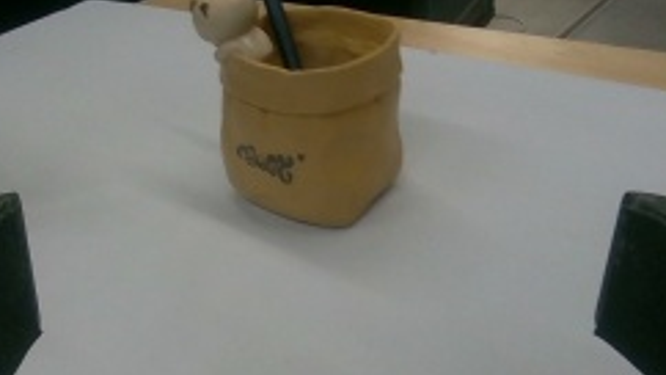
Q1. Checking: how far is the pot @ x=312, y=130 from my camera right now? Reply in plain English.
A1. Approximately 24.1 cm.

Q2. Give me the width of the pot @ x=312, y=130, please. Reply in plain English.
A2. roughly 7.6 cm

